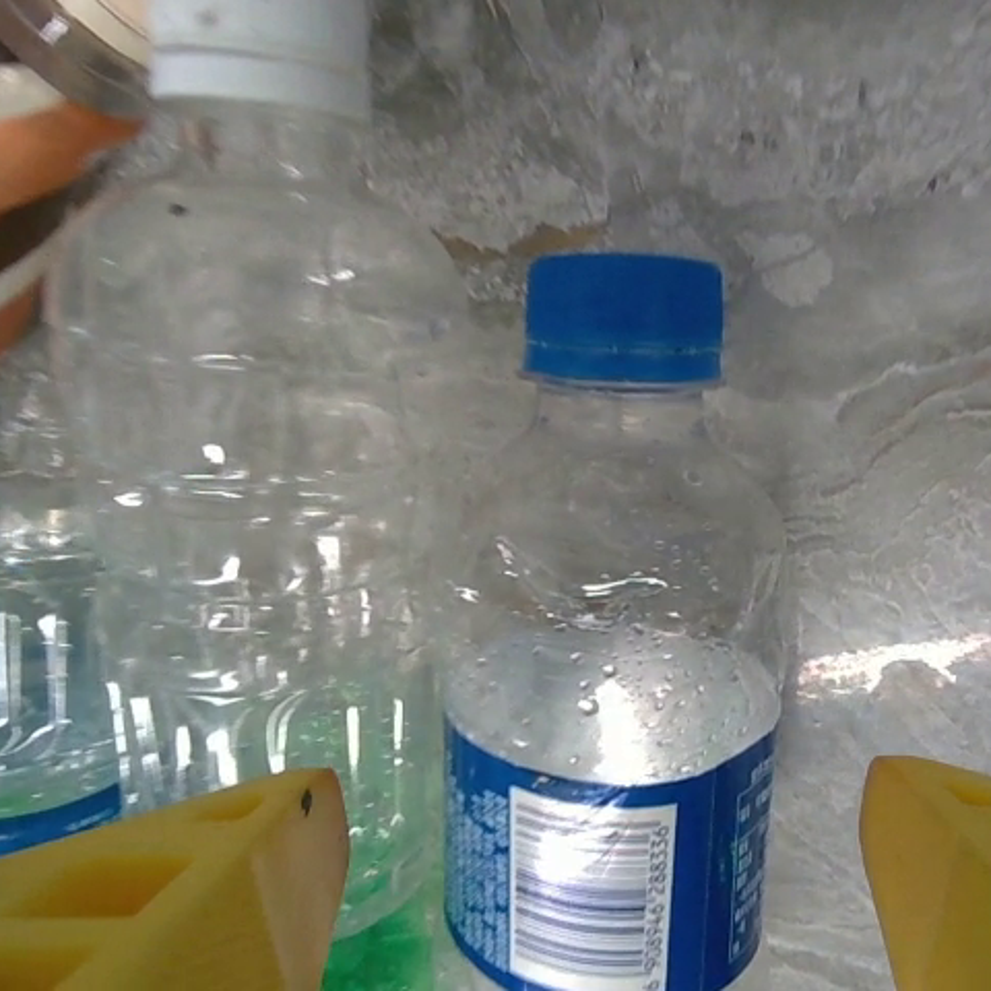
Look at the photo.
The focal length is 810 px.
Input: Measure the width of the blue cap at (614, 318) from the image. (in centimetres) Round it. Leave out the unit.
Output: 2
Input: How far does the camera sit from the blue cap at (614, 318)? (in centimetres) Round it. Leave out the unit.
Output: 11
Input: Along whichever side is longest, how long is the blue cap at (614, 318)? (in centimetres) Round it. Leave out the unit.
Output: 3
